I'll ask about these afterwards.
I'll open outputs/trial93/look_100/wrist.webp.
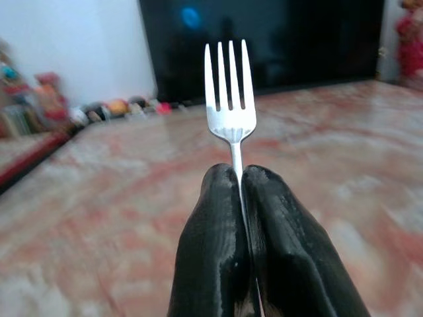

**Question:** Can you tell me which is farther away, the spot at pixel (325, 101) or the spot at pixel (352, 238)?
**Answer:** The spot at pixel (325, 101).

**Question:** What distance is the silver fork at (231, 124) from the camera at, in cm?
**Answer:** About 12.5 centimeters.

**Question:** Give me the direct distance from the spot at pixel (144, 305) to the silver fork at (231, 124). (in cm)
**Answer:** About 18.4 centimeters.

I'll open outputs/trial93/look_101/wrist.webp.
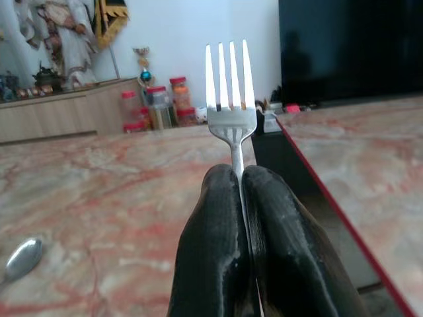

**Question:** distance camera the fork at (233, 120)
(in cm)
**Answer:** About 12.7 centimeters.

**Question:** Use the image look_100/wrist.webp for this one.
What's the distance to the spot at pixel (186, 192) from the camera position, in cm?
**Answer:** About 37.6 centimeters.

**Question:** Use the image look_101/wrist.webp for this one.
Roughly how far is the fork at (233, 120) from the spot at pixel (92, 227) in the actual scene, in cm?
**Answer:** About 38.8 centimeters.

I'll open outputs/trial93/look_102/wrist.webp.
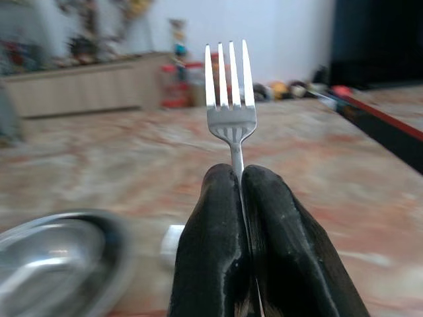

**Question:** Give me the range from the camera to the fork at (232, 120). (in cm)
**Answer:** About 12.6 centimeters.

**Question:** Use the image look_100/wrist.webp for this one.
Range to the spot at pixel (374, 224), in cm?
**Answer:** About 26.1 centimeters.

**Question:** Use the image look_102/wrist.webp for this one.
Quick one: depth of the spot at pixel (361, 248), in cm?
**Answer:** About 28.0 centimeters.

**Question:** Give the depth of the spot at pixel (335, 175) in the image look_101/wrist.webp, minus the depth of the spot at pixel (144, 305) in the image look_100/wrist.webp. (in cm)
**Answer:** 26.1 centimeters.

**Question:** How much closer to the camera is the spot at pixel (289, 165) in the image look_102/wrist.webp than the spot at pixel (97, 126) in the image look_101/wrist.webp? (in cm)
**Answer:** 70.8 centimeters.

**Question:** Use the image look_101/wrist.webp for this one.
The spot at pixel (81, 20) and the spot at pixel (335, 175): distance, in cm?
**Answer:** About 144.8 centimeters.

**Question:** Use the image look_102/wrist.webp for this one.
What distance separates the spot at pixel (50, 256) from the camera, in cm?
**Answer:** About 27.8 centimeters.

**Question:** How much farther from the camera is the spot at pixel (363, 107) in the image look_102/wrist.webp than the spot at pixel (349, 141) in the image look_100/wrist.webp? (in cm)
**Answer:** 36.9 centimeters.

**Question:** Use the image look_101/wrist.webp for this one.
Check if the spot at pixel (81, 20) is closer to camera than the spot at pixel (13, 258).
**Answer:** Nope.

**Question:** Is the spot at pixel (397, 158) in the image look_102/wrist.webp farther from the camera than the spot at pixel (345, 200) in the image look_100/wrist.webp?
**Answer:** Yep.

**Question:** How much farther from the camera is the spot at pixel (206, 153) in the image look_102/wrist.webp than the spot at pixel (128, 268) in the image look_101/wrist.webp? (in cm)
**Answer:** 21.8 centimeters.

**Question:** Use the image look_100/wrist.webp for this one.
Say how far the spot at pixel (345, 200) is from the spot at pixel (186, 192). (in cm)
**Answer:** About 20.1 centimeters.

